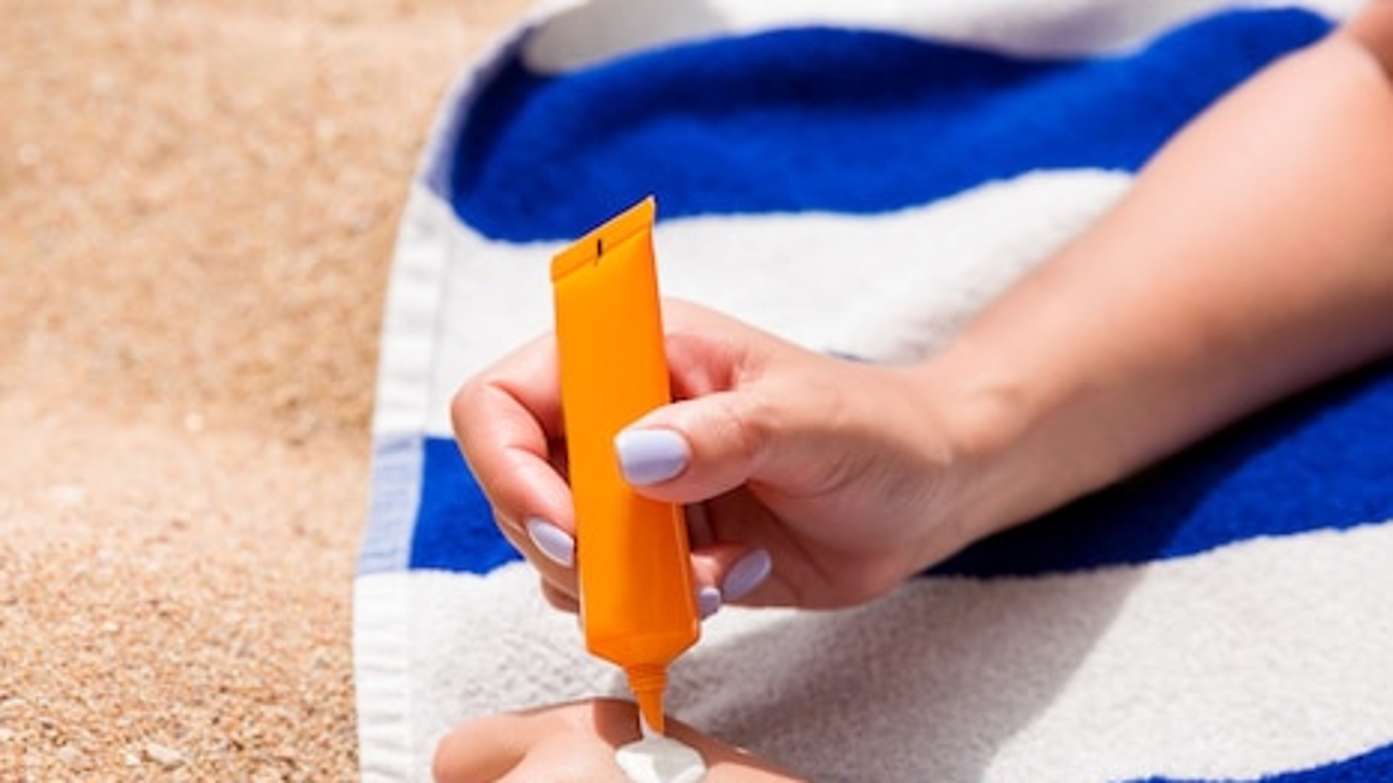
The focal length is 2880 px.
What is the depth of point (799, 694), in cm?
78.5
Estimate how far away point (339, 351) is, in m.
0.904
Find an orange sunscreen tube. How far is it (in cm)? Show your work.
Pixel: (605, 500)
Edge pixels: (605, 225), (653, 727)
Size in pixels = sqrt((653 - 605)**2 + (727 - 225)**2) = 504 px
Real size ~ 11.8 cm
Distance from the camera = focal length * real size / size in pixels = 2880 * 11.8 / 504 = 67.4 cm
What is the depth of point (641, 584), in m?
0.673
